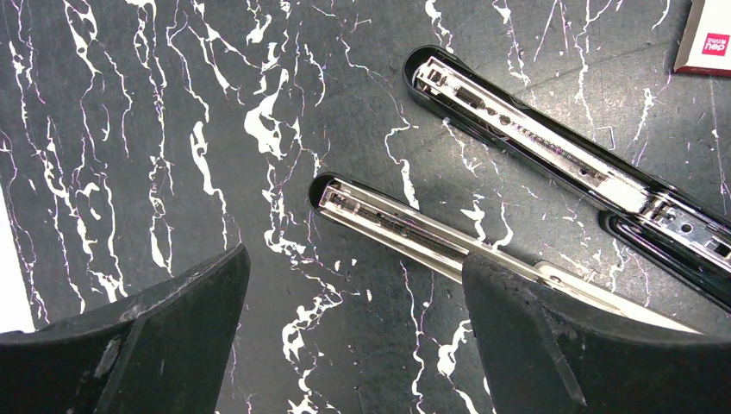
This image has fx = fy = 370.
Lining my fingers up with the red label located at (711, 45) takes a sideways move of 17.2 centimeters to the right.
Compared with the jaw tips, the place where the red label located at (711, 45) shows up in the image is higher.
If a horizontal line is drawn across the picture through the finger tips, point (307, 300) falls below it.
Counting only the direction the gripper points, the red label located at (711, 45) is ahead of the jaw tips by 9.3 centimeters.
